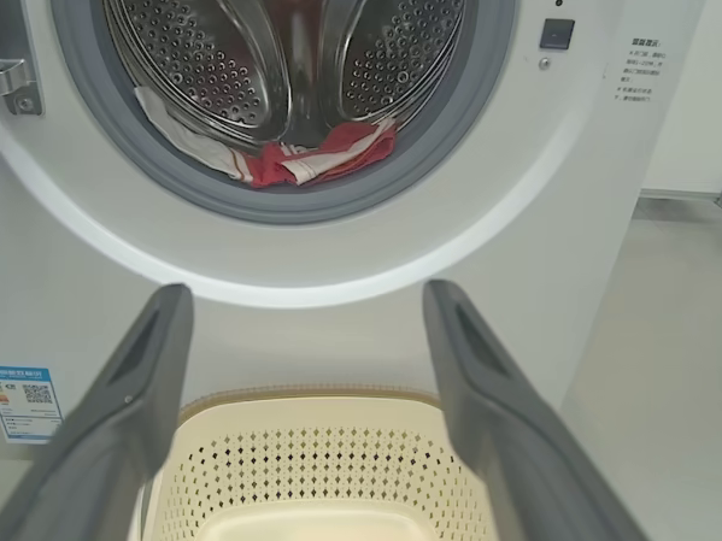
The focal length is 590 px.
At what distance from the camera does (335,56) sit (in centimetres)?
45.8

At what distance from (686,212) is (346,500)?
99.7cm

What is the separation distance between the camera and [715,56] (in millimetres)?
1010

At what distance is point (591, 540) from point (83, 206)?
46.3 centimetres

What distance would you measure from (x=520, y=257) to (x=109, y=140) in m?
0.338

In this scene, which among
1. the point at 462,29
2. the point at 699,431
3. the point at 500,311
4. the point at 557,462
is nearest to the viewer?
the point at 557,462

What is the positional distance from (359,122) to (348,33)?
7.3cm

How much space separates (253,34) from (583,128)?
26.0cm

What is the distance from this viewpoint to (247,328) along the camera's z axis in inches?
20.17

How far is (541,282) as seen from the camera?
20.20 inches

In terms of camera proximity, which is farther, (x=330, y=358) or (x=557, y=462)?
(x=330, y=358)

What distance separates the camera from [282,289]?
50.9cm

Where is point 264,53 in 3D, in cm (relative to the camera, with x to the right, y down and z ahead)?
(-7.8, -17.3, 45.6)

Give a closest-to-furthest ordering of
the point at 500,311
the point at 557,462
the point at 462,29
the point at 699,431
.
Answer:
the point at 557,462 < the point at 462,29 < the point at 500,311 < the point at 699,431

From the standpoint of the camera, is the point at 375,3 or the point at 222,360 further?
the point at 222,360

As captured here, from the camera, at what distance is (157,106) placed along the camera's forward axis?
465 millimetres

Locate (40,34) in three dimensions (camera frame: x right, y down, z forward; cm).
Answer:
(-22.4, -16.3, 37.3)

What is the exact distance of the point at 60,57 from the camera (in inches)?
15.10

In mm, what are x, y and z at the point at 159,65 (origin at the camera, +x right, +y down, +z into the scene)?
(-165, -166, 454)

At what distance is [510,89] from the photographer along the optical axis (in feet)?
1.416

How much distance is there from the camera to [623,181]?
18.29 inches

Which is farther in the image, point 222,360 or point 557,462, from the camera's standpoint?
point 222,360

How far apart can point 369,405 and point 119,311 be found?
0.233 meters
